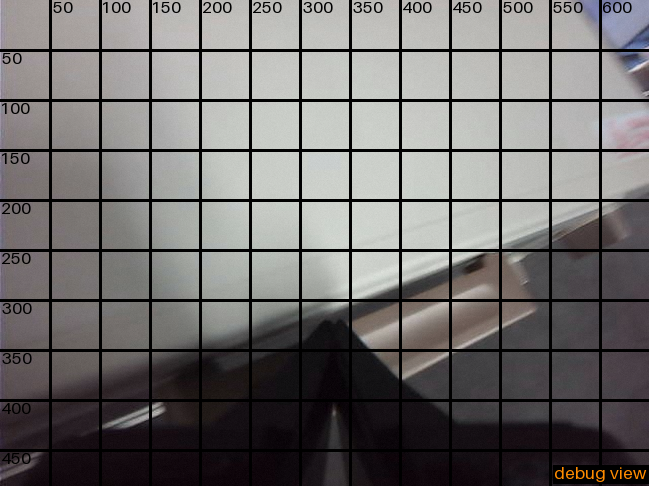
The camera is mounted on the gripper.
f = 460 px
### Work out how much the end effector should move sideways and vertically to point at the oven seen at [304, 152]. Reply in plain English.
You point straight at the oven seen at [304, 152] after moving 0.8 centimeters to the left and 4.8 centimeters up.

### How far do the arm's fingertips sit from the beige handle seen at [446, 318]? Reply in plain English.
The gap between the jaw tips and the beige handle seen at [446, 318] is about 4.3 centimeters.

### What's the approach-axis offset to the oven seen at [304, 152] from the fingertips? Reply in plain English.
Looking down the gripper's axis, the fingertips are behind the oven seen at [304, 152] by 2.9 centimeters.

